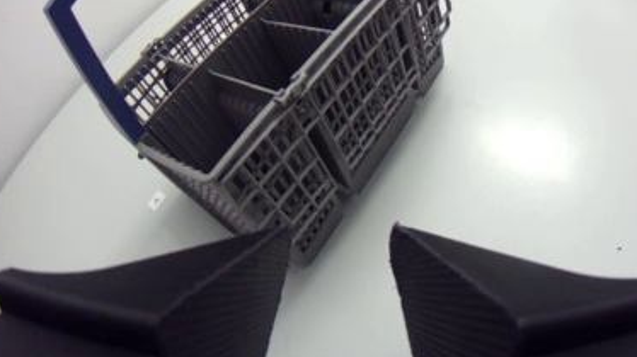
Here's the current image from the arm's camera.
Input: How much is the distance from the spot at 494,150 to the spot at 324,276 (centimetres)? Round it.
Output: around 15 centimetres
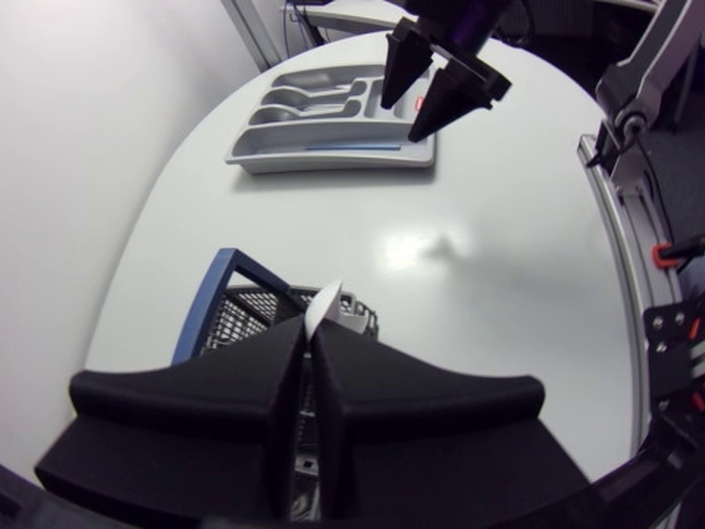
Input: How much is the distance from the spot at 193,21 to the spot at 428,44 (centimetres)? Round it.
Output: around 95 centimetres
